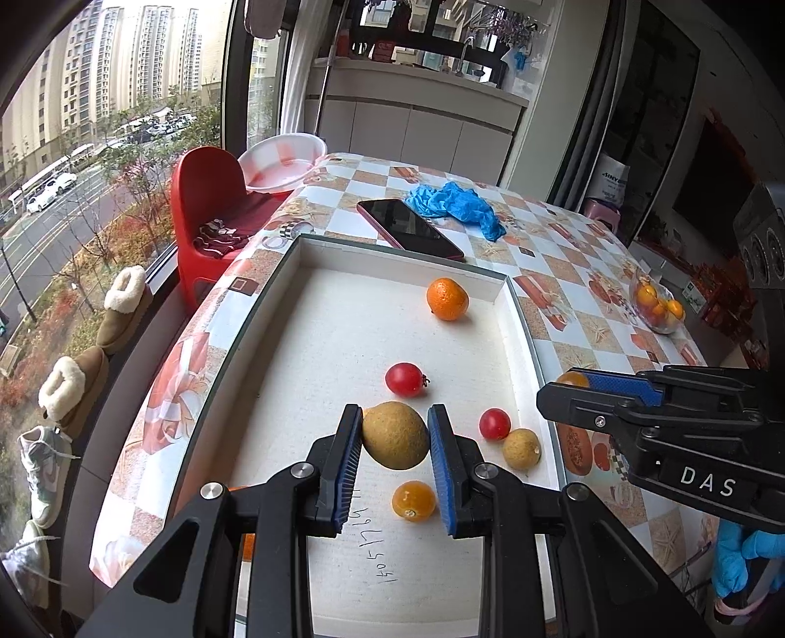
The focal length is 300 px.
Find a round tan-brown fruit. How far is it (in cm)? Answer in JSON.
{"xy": [396, 439], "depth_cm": 10.4}
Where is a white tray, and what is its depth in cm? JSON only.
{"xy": [342, 311], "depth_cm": 25.3}
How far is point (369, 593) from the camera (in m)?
0.115
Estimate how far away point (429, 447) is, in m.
0.113
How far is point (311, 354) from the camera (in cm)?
21.6
